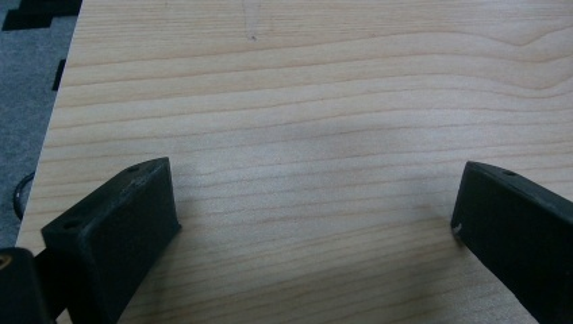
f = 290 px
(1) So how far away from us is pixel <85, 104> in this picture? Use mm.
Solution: 115
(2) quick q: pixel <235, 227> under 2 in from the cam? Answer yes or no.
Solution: No
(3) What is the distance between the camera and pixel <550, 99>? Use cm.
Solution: 11.9
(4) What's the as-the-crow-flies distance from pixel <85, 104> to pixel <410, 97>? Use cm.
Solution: 12.9
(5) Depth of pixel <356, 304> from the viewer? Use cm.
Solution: 8.6
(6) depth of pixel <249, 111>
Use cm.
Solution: 11.5
